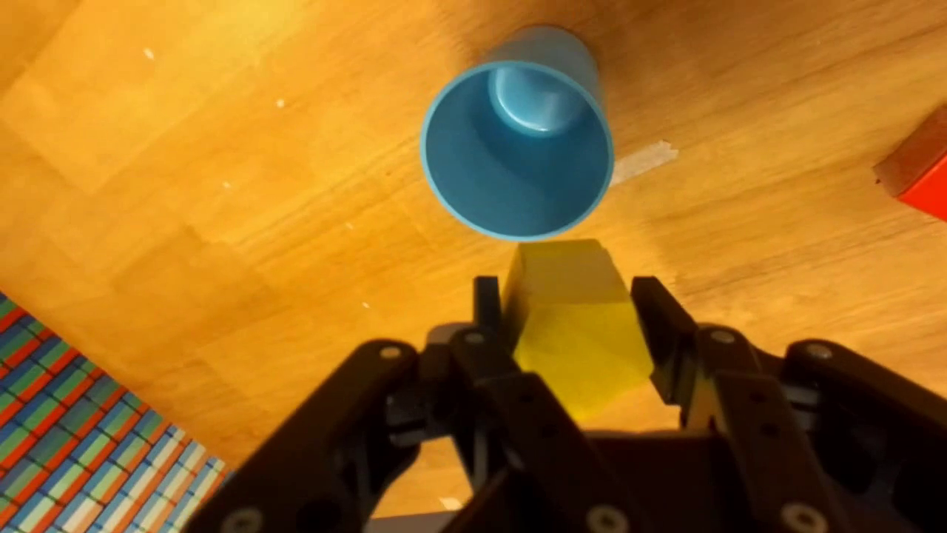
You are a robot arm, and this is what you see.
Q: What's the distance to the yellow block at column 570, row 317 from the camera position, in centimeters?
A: 13.5 cm from the camera.
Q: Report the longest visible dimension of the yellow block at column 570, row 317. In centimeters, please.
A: It comes to about 4.9 cm.
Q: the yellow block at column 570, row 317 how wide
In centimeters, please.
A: I'd put it at 3.1 cm.
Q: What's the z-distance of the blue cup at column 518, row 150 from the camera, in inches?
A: Maybe 10.7 in.
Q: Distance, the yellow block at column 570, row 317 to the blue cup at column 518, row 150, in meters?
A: ~0.155 m
